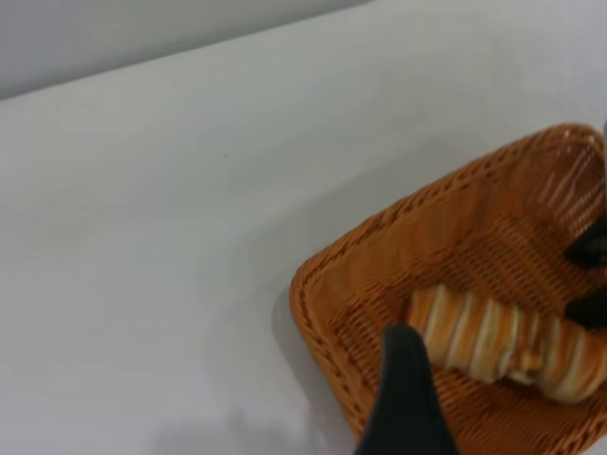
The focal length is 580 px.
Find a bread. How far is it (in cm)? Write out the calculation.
Pixel: (492, 332)
Edge pixels: (496, 380), (517, 306)
Apparent size = √((517 − 496)² + (380 − 306)²) = 77 px
True size ≈ 5.9 cm
Depth = focal length × true size / apparent size = 580 × 5.9 / 77 = 44.4 cm
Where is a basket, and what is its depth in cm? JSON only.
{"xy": [332, 312], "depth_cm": 47.2}
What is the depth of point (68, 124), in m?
0.540
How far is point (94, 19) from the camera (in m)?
0.525
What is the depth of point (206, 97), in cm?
56.7
